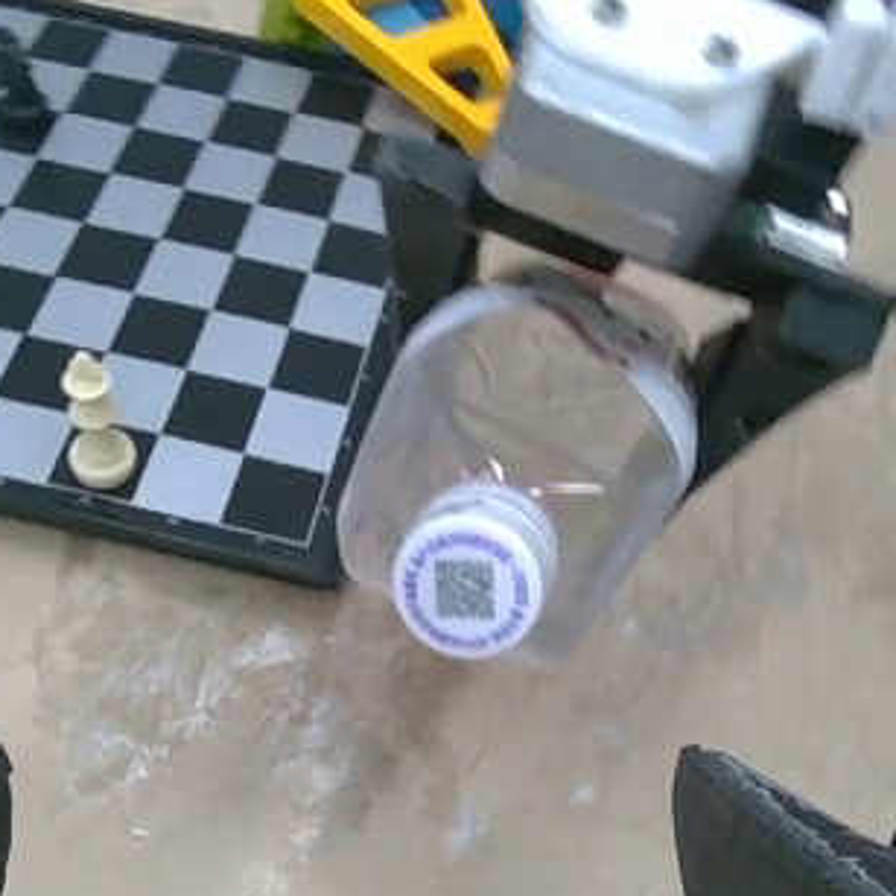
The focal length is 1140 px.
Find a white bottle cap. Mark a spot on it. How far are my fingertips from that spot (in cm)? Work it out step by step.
Where the fingertips would meet: pixel (337, 778), depth ≈ 14.8 cm
White bottle cap: pixel (477, 564), depth ≈ 21.3 cm
Ahead = object depth − fingertip depth = 21.3 − 14.8 = 6.5 cm
Right of the fingertips ≈ 2.2 cm
Down from the fingertips ≈ -2.9 cm
Straight-line distance = √(ahead² + right² + down²) = √(6.5² + 2.2² + (-2.9)²) = 7.4 cm
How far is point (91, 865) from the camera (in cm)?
39.4
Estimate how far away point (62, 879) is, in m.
0.39
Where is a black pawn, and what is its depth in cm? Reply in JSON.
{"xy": [21, 106], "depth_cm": 54.6}
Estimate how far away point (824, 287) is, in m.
0.24
